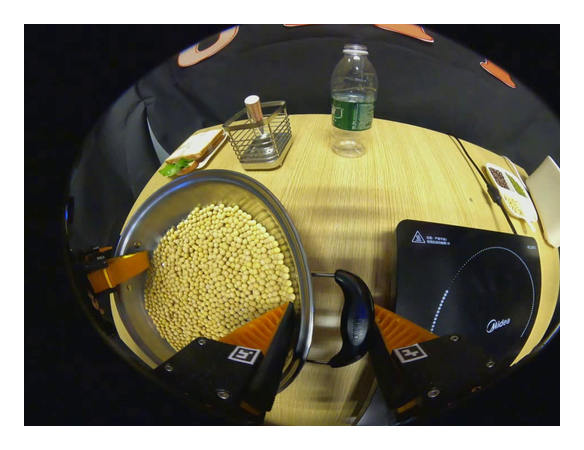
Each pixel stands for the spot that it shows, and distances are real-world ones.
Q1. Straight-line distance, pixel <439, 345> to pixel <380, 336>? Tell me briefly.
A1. About 38 mm apart.

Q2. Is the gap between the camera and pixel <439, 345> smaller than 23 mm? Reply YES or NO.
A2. NO

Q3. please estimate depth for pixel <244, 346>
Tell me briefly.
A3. I'd say 71 mm.

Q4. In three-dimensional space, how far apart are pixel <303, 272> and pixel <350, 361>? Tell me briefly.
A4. About 75 mm.

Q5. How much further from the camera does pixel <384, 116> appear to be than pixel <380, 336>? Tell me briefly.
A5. Pixel <384, 116> is farther by 261 mm.

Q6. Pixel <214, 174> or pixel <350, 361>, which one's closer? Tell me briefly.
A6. Pixel <350, 361> is nearer the lens.

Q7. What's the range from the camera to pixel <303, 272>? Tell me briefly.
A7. Looks like 112 mm.

